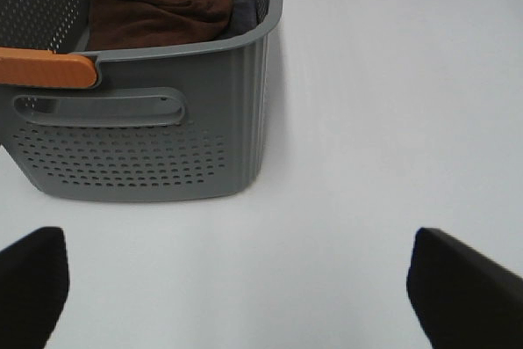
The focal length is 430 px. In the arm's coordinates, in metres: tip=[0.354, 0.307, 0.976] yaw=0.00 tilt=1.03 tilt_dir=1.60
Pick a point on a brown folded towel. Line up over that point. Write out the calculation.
Brown folded towel: at (159, 4)
Spot straight below the gripper: below the image
Error right in the image ≈ -0.101 m
Error up in the image ≈ 0.394 m
Image right, in the arm's axes = (cos(yaw), sin(yaw)) = (cos(0.00), sin(0.00)) = (1.000, 0.000)
Image up, in the arm's axes = (-sin(yaw), cos(yaw)) = (0.000, 1.000)
Move = error right · image right + error up · image up = -0.101 · (1.000, 0.000) + 0.394 · (0.000, 1.000) = (-0.101, 0.394) m
New position = tip + move = (0.354, 0.307) + (-0.101, 0.394) = (0.253, 0.701) m
Distance to move = √((-0.101)² + 0.394²) = 0.407 m
Lined up to begin with (within 0.02 m)? 0.407 ≥ 0.02, so no
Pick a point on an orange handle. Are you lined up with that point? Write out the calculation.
Orange handle: at (27, 67)
Spot straight below the gripper: below the image
Error right in the image ≈ -0.128 m
Error up in the image ≈ 0.145 m
Image right, in the arm's axes = (cos(yaw), sin(yaw)) = (cos(0.00), sin(0.00)) = (1.000, 0.000)
Image up, in the arm's axes = (-sin(yaw), cos(yaw)) = (0.000, 1.000)
Move = error right · image right + error up · image up = -0.128 · (1.000, 0.000) + 0.145 · (0.000, 1.000) = (-0.128, 0.145) m
New position = tip + move = (0.354, 0.307) + (-0.128, 0.145) = (0.226, 0.452) m
Distance to move = √((-0.128)² + 0.145²) = 0.193 m
Lined up (within 0.02 m)? 0.193 ≥ 0.02, so no
